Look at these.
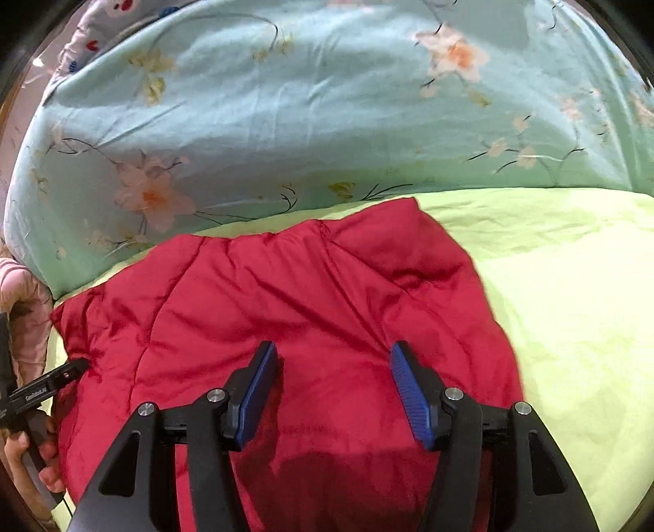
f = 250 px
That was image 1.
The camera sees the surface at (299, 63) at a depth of 138 mm.
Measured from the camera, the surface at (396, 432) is 95 mm away.
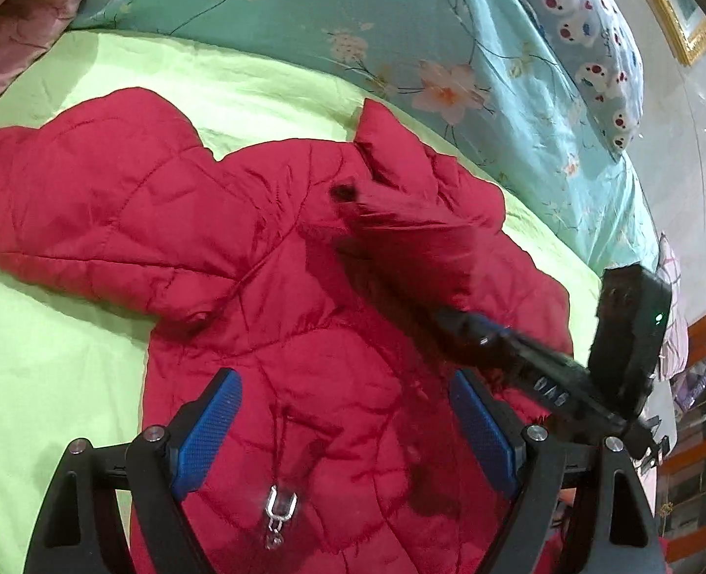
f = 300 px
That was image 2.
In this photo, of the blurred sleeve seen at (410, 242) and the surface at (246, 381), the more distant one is the blurred sleeve seen at (410, 242).
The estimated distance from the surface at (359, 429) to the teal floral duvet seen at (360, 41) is 412 mm.
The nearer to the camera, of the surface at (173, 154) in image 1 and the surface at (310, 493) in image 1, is the surface at (310, 493) in image 1.
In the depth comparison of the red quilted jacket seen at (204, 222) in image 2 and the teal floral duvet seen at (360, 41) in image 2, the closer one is the red quilted jacket.
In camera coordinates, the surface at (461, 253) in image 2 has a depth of 180 mm.
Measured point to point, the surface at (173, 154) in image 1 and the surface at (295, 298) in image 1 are 174 mm apart.
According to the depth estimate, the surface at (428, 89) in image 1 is 151 mm from the camera.
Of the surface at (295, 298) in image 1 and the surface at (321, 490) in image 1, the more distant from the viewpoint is the surface at (295, 298) in image 1.
